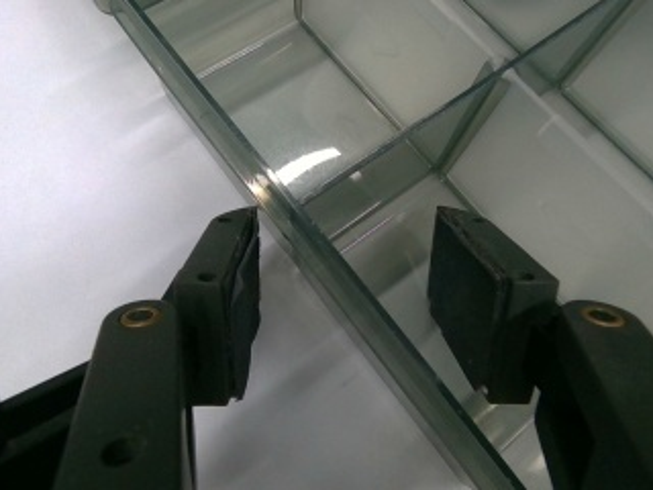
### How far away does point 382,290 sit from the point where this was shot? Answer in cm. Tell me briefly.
11.0cm or so.

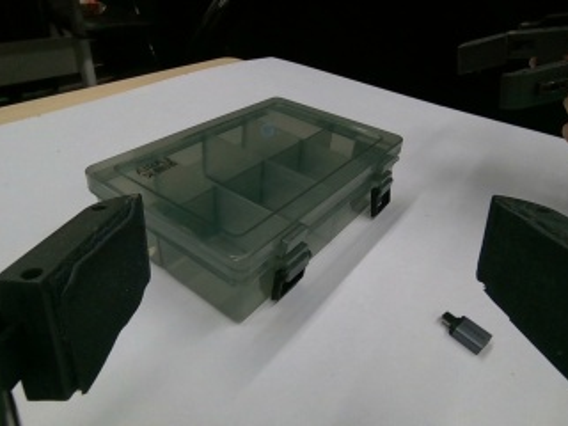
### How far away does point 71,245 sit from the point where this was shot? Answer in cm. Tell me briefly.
7.0cm or so.

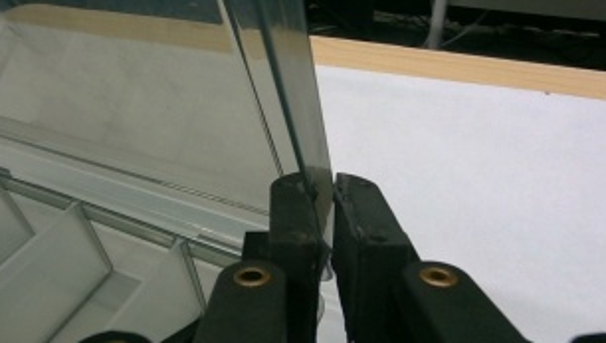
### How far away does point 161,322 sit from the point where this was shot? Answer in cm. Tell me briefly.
14.1cm or so.

